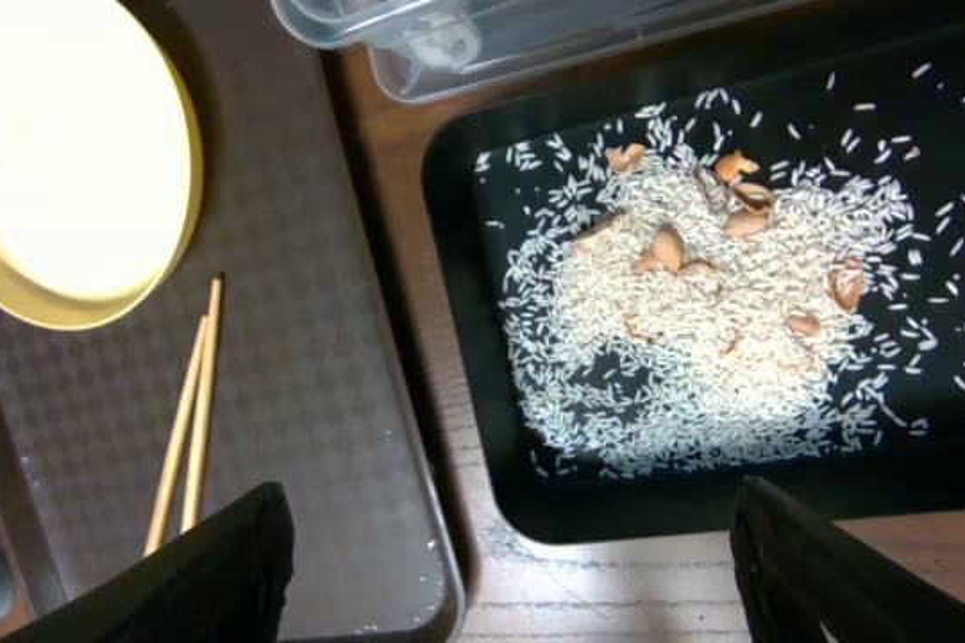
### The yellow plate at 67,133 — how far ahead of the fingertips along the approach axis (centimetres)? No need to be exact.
about 26 centimetres

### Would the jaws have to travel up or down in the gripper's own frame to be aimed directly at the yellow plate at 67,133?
up

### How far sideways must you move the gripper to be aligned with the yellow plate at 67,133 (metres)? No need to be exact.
0.25 metres left

